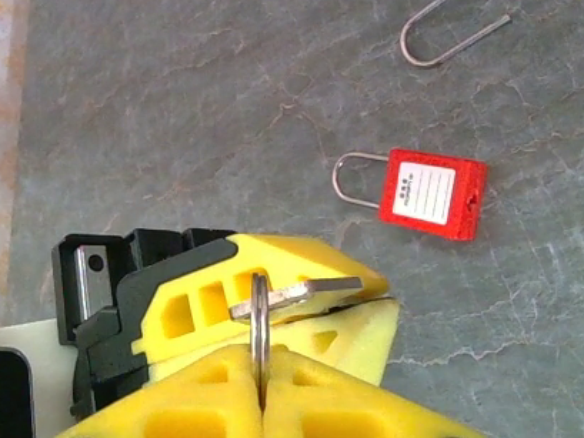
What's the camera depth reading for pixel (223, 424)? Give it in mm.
roughly 73 millimetres
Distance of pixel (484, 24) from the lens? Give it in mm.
roughly 279 millimetres
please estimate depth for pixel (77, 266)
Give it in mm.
roughly 182 millimetres
